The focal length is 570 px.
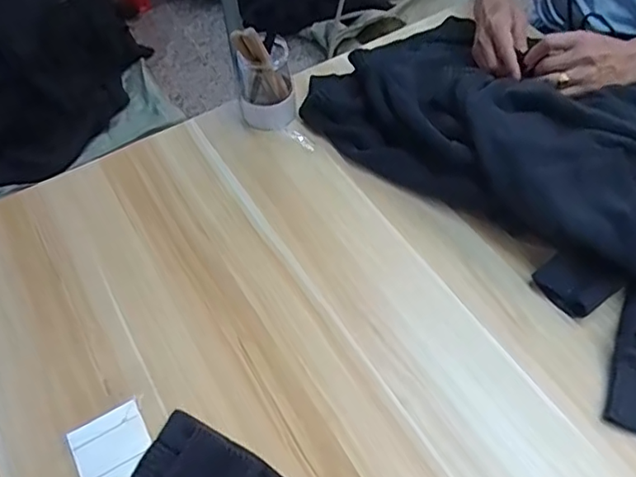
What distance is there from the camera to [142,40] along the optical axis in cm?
229.4

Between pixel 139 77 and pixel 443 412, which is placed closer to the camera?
pixel 443 412

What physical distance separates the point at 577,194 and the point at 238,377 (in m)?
0.439

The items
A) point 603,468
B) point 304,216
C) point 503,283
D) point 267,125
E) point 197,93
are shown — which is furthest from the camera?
point 197,93

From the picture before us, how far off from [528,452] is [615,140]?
36.3 cm

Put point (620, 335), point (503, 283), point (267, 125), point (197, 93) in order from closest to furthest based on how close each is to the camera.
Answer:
point (620, 335) < point (503, 283) < point (267, 125) < point (197, 93)

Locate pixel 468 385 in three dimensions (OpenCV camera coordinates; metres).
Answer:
(0.157, 0.154, 0.595)

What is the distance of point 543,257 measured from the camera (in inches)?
26.75

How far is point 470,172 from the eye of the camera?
726 millimetres

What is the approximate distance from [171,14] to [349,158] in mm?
1822

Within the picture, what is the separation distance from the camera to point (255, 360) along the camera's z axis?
2.114 ft

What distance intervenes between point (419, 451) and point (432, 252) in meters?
0.261

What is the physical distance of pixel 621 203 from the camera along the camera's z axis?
0.627 m

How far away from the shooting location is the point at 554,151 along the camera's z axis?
0.675m

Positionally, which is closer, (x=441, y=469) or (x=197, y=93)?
(x=441, y=469)

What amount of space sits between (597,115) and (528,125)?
0.253ft

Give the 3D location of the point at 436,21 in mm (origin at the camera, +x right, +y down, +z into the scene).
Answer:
(210, -384, 1002)

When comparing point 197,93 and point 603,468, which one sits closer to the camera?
point 603,468

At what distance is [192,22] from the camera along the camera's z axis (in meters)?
2.303

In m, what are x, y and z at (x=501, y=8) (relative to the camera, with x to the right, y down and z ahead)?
(0.262, -0.328, 0.813)

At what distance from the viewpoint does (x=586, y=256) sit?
659mm

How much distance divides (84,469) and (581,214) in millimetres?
602

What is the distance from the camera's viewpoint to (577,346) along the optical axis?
64.2cm
